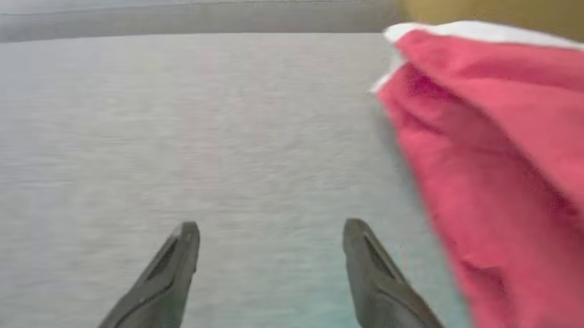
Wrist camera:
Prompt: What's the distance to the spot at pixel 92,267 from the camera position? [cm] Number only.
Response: 13

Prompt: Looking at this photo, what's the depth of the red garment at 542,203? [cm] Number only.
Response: 14

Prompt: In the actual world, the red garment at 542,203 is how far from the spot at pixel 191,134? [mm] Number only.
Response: 156

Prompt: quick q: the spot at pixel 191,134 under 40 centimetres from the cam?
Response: yes

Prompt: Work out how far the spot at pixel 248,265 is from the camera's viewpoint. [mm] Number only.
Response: 134

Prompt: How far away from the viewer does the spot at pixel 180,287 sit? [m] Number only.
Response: 0.08

